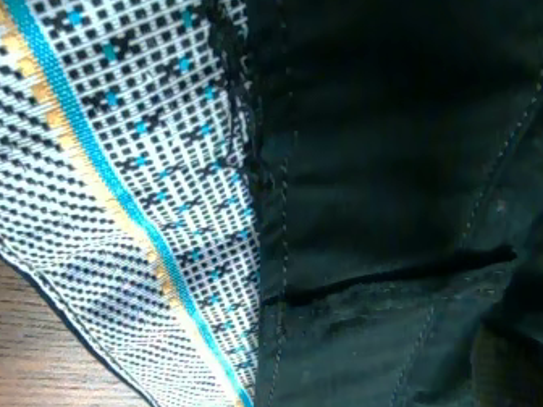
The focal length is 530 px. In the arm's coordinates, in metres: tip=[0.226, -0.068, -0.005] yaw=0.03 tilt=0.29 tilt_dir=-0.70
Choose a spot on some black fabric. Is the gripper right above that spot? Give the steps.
Black fabric: at (492, 12)
Where the gripper would land: (210, 317)
Gap right in the image ≈ 0.041 m
Gap up in the image ≈ 0.058 m
Image right, in the arm's axes = (cos(yaw), sin(yaw)) = (cos(0.03), sin(0.03)) = (1.000, 0.030)
Image up, in the arm's axes = (-sin(yaw), cos(yaw)) = (-0.030, 1.000)
Move = gap right × image right + gap up × image up = 0.041 × (1.000, 0.030) + 0.058 × (-0.030, 1.000) = (0.039, 0.059) m
Goal = tip + move = (0.226, -0.068) + (0.039, 0.059) = (0.265, -0.009) m
Distance to move = √(0.039² + 0.059²) = 0.071 m
Lined up (within 0.02 m)? 0.071 ≥ 0.02, so no
